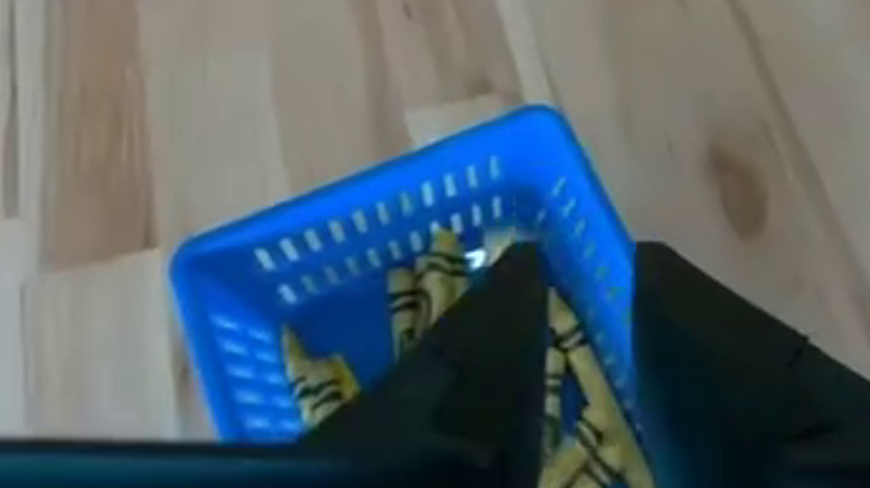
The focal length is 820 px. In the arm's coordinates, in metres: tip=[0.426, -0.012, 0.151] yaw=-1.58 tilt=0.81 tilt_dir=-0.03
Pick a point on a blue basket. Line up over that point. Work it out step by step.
Blue basket: pixel (290, 265)
Spot straight below the gripper: (545, 434)
Error right in the picture: about -0.075 m
Error up in the picture: about 0.042 m
Picture right, in the arm's axes = (cos(yaw), sin(yaw)) = (cos(-1.58), sin(-1.58)) = (-0.009, -1.000)
Picture up, in the arm's axes = (-sin(yaw), cos(yaw)) = (1.000, -0.009)
Move = error right * picture right + error up * picture up = -0.075 * (-0.009, -1.000) + 0.042 * (1.000, -0.009) = (0.043, 0.075) m
Goal = tip + move = (0.426, -0.012) + (0.043, 0.075) = (0.469, 0.063) m
Length of the move = sqrt(0.043^2 + 0.075^2) = 0.086 m
Lined up to begin with (within 0.02 m)? 0.086 >= 0.02, so no
